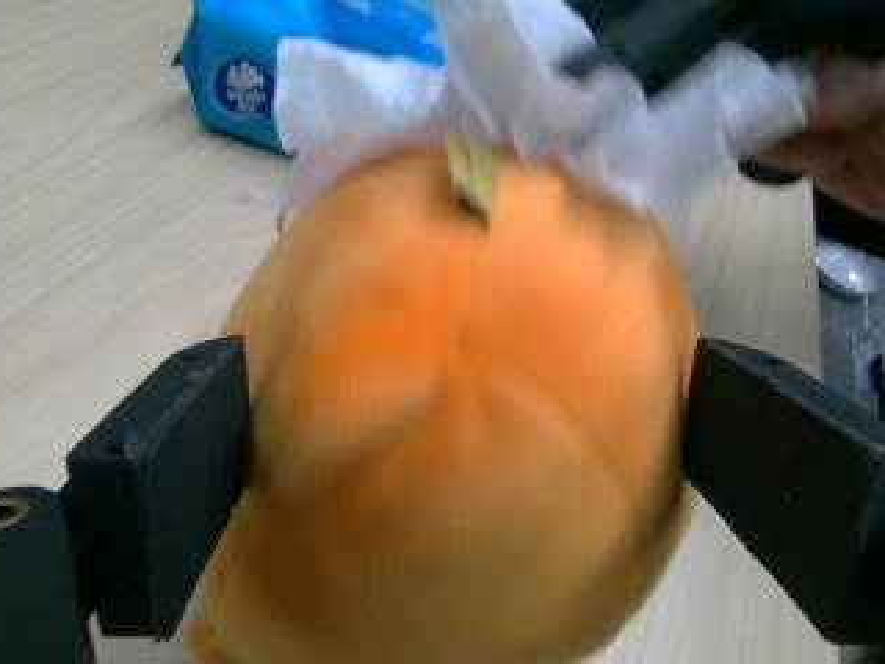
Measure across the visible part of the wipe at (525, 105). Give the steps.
True span ≈ 10.4 cm
Edges: (275, 105), (803, 105)
Apparent span = 803 - 275 = 528 px
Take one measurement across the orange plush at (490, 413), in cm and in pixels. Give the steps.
True span ≈ 6.5 cm
Edges: (252, 402), (678, 422)
Apparent span = √((678 - 252)² + (422 - 402)²) = 426 px
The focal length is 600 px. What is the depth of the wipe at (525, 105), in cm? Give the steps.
Depth = focal length · true span / apparent span = 600 · 10.4 / 528 = 11.8 cm
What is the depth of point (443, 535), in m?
0.077
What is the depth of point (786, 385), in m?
0.077
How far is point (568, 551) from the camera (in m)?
0.080
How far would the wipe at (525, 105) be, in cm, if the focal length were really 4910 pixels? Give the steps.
Depth = focal length · true span / apparent span = 4910 · 10.4 / 528 = 96.7 cm
